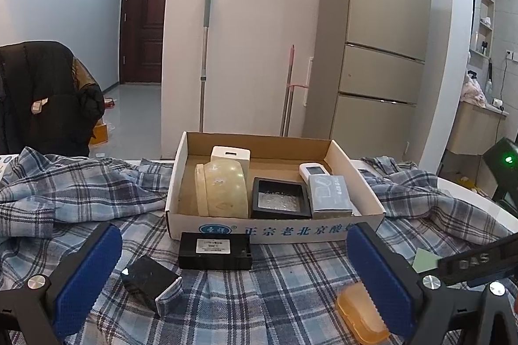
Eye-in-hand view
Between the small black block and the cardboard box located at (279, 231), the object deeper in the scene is the cardboard box.
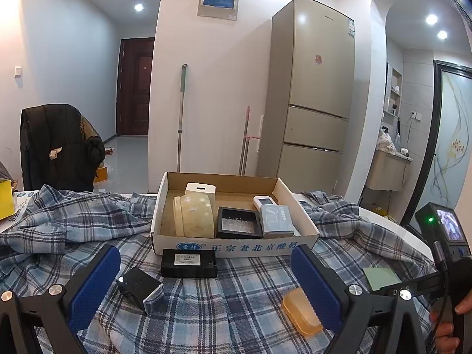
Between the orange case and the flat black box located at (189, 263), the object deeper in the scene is the flat black box.
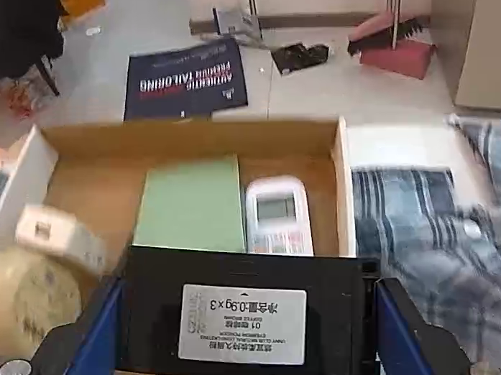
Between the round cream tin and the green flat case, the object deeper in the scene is the green flat case.
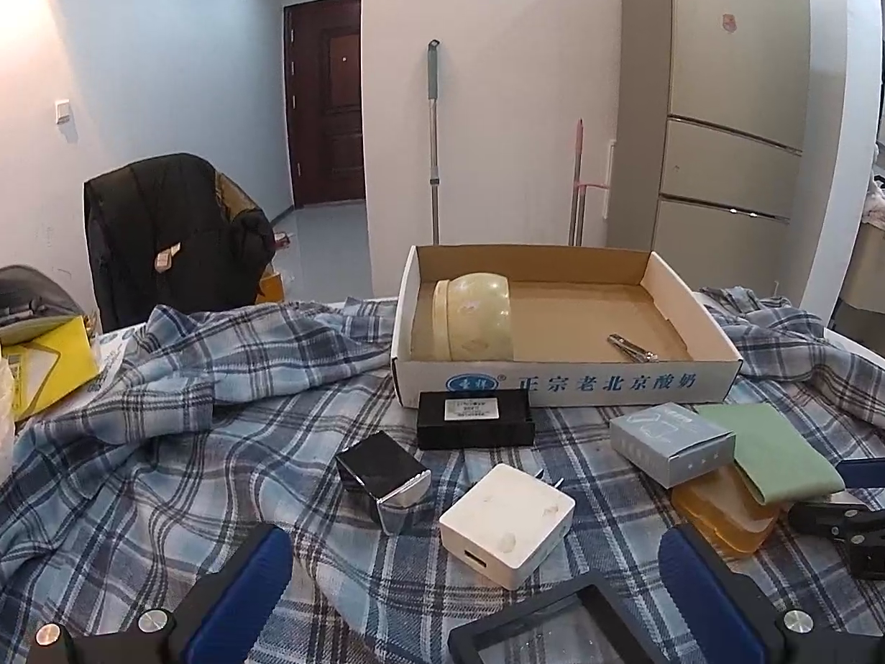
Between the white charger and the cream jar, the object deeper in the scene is the cream jar.
